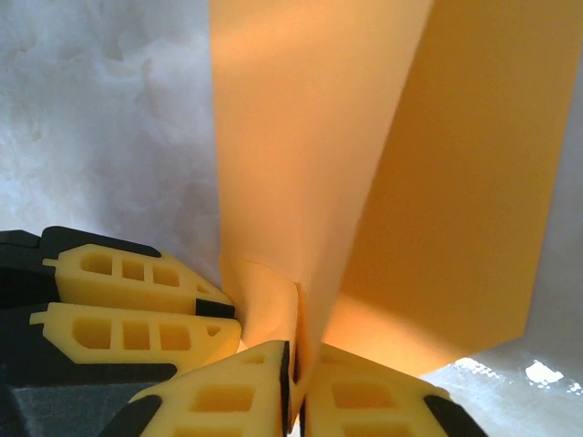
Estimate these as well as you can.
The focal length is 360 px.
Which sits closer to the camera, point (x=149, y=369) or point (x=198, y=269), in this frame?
Going with point (x=149, y=369).
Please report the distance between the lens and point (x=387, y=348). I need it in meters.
Approximately 0.103 m.
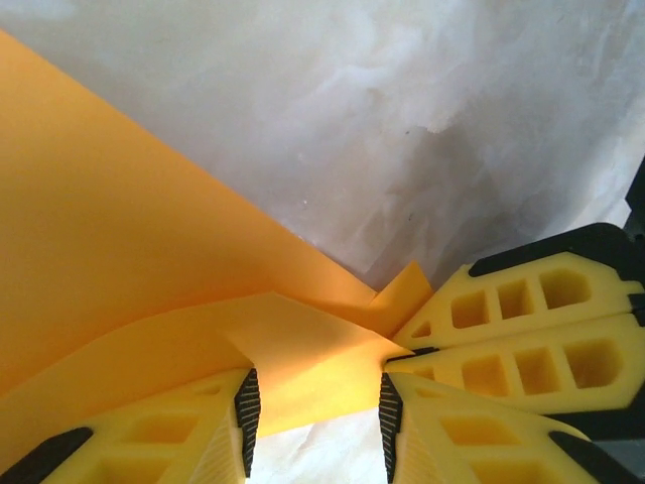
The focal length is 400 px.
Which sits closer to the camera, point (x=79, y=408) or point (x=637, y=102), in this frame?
Going with point (x=79, y=408).
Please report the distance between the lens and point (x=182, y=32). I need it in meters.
Approximately 0.070 m.
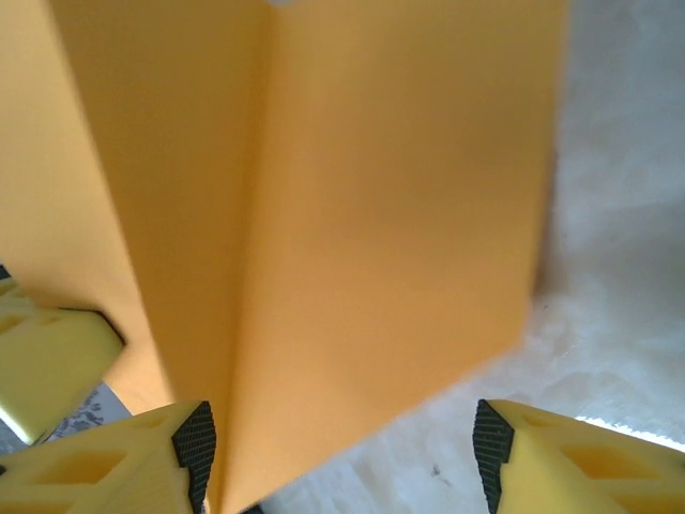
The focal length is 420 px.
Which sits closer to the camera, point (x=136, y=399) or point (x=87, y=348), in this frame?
Going with point (x=87, y=348).
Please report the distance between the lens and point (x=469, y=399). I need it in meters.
Approximately 0.166 m.
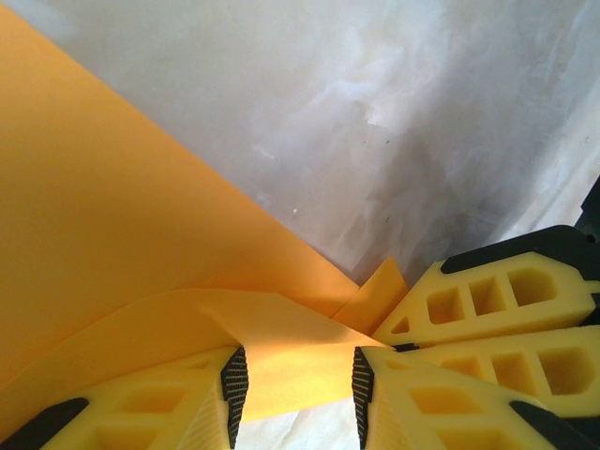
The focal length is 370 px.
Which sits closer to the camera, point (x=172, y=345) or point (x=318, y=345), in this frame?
Going with point (x=172, y=345).
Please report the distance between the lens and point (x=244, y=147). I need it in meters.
Approximately 0.077 m.
